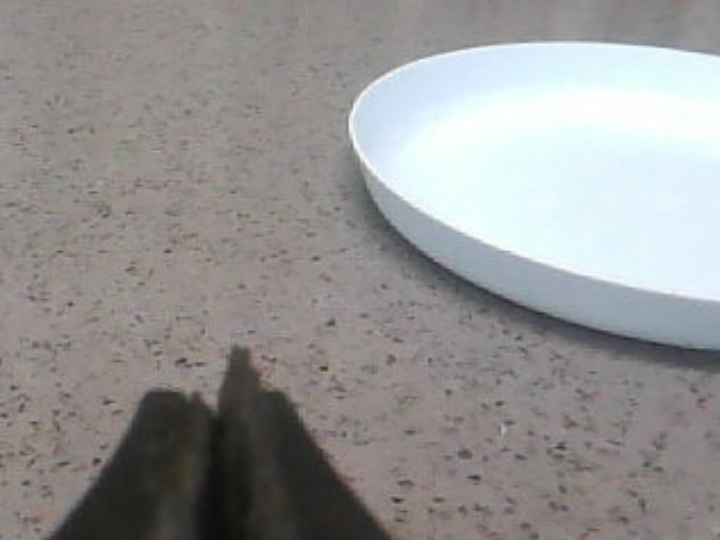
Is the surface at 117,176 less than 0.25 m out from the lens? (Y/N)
N

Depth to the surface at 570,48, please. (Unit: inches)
16.6

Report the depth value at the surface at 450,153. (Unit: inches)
14.8

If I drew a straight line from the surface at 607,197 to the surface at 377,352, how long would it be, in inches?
4.8

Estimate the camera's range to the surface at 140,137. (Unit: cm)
37.2

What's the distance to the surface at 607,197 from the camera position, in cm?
35.8

